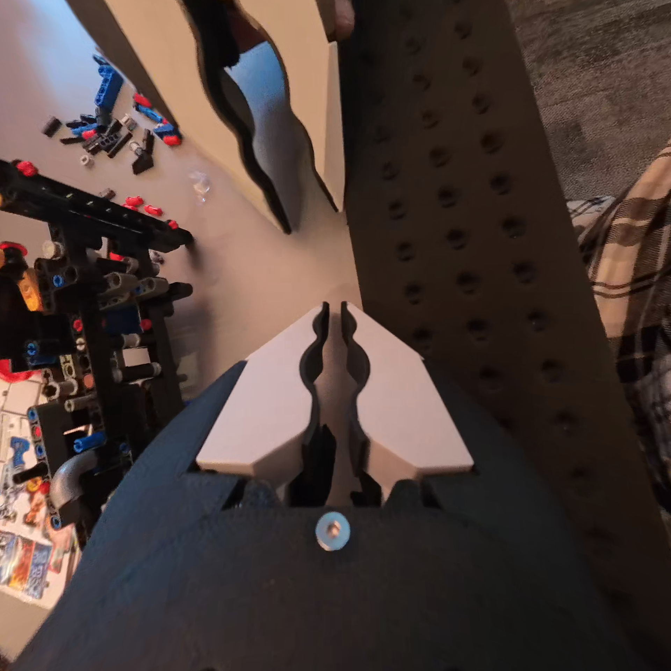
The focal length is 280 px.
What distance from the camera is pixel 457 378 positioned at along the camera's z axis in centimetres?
12.3

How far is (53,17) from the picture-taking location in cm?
23.6

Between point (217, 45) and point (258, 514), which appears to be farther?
point (217, 45)

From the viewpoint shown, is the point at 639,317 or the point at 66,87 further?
the point at 66,87

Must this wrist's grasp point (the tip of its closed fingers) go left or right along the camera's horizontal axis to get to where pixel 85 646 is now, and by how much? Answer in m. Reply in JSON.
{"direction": "left", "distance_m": 0.034}

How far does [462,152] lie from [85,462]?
21.3cm

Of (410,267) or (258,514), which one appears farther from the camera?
(410,267)

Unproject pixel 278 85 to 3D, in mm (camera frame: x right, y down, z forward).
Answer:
(-37, -162, 183)

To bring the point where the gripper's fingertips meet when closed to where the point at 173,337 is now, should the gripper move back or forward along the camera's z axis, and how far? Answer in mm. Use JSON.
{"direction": "forward", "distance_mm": 28}

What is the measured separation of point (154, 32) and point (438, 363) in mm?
168

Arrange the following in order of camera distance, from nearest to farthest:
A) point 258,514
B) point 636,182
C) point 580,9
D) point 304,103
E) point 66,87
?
point 258,514, point 304,103, point 636,182, point 66,87, point 580,9

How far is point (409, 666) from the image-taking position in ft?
0.119

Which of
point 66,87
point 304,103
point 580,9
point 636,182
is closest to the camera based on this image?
point 304,103

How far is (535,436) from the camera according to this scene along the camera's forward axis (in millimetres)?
113

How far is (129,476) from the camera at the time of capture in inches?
2.41

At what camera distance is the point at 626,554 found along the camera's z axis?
4.04 inches

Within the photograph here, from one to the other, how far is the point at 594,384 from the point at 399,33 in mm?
193

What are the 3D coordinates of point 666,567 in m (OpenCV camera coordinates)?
(0.117, 0.082, 0.100)

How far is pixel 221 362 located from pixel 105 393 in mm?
59

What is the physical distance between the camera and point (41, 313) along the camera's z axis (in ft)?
0.428

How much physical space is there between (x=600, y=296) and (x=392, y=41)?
6.60 inches

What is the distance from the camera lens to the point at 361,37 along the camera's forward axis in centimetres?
15.1

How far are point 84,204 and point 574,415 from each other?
226mm

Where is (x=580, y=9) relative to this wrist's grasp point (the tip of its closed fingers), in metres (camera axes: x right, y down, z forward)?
(0.725, -0.950, 0.683)

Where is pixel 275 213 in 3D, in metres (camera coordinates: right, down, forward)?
(-0.032, -0.065, 0.150)

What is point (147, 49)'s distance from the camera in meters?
0.106

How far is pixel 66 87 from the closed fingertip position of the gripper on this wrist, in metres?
0.290
